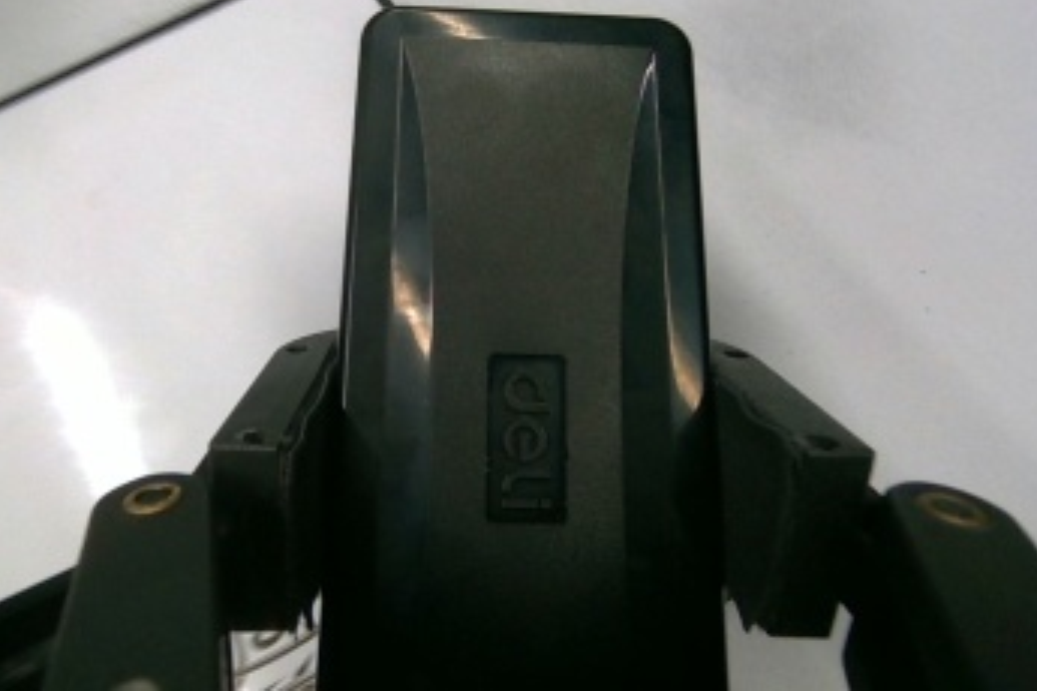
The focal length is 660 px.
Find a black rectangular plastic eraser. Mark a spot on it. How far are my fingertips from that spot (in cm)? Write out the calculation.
Where the fingertips would meet: at (492, 368), depth ≈ 11.2 cm
Black rectangular plastic eraser: at (524, 566), depth ≈ 7.0 cm
Ahead = object depth − fingertip depth = 7.0 − 11.2 = -4.2 cm
Right of the fingertips ≈ 0.0 cm
Down from the fingertips ≈ 1.9 cm
Distance = √(ahead² + right² + down²) = √((-4.2)² + 0.0² + 1.9²) = 4.6 cm
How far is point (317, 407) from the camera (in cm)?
7.2
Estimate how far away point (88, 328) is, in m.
0.160
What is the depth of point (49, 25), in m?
0.197
